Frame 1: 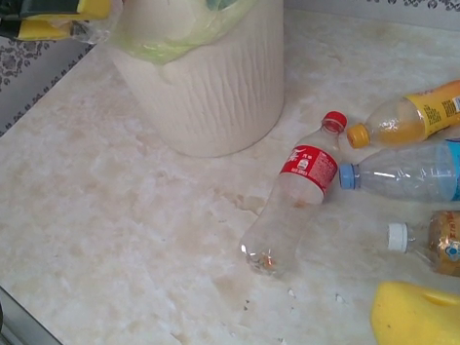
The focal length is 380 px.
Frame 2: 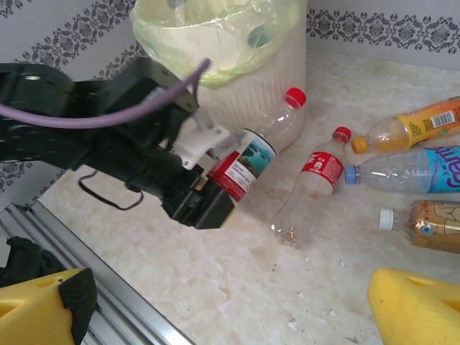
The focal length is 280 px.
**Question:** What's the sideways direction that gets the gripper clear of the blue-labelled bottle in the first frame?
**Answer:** left

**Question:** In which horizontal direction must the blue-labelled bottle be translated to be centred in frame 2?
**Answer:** left

